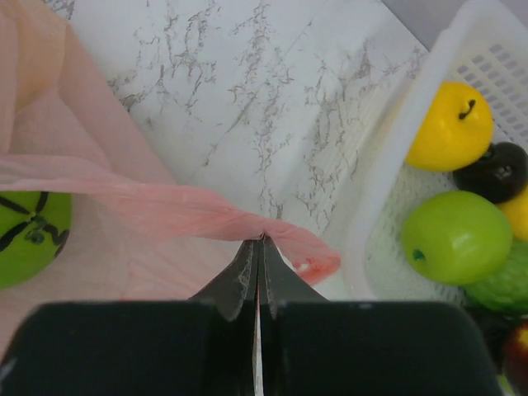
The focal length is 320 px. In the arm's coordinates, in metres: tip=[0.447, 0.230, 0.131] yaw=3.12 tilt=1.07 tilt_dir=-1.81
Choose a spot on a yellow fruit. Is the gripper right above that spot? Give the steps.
Yellow fruit: pixel (454, 138)
Spot straight below the gripper: (212, 247)
Error right in the image: about 0.187 m
Error up in the image: about 0.088 m
Image right, in the arm's axes = (cos(yaw), sin(yaw)) = (cos(3.12), sin(3.12)) = (-1.000, 0.022)
Image up, in the arm's axes = (-sin(yaw), cos(yaw)) = (-0.022, -1.000)
Move = error right * image right + error up * image up = 0.187 * (-1.000, 0.022) + 0.088 * (-0.022, -1.000) = (-0.189, -0.084) m
New position = tip + move = (0.447, 0.230) + (-0.189, -0.084) = (0.258, 0.146) m
Length of the move = sqrt((-0.189)^2 + (-0.084)^2) = 0.207 m
Lined up (within 0.02 m)? 0.207 >= 0.02, so no
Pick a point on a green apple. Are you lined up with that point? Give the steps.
Green apple: pixel (457, 237)
Spot straight below the gripper: (212, 247)
Error right in the image: about 0.177 m
Error up in the image: about 0.006 m
Image right, in the arm's axes = (cos(yaw), sin(yaw)) = (cos(3.12), sin(3.12)) = (-1.000, 0.022)
Image up, in the arm's axes = (-sin(yaw), cos(yaw)) = (-0.022, -1.000)
Move = error right * image right + error up * image up = 0.177 * (-1.000, 0.022) + 0.006 * (-0.022, -1.000) = (-0.177, -0.002) m
New position = tip + move = (0.447, 0.230) + (-0.177, -0.002) = (0.270, 0.228) m
Length of the move = sqrt((-0.177)^2 + (-0.002)^2) = 0.177 m
Lined up (within 0.02 m)? 0.177 >= 0.02, so no
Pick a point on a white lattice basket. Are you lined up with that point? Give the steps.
White lattice basket: pixel (481, 51)
Spot straight below the gripper: (212, 247)
Error right in the image: about 0.211 m
Error up in the image: about 0.163 m
Image right, in the arm's axes = (cos(yaw), sin(yaw)) = (cos(3.12), sin(3.12)) = (-1.000, 0.022)
Image up, in the arm's axes = (-sin(yaw), cos(yaw)) = (-0.022, -1.000)
Move = error right * image right + error up * image up = 0.211 * (-1.000, 0.022) + 0.163 * (-0.022, -1.000) = (-0.215, -0.158) m
New position = tip + move = (0.447, 0.230) + (-0.215, -0.158) = (0.232, 0.072) m
Length of the move = sqrt((-0.215)^2 + (-0.158)^2) = 0.267 m
Lined up (within 0.02 m)? 0.267 >= 0.02, so no
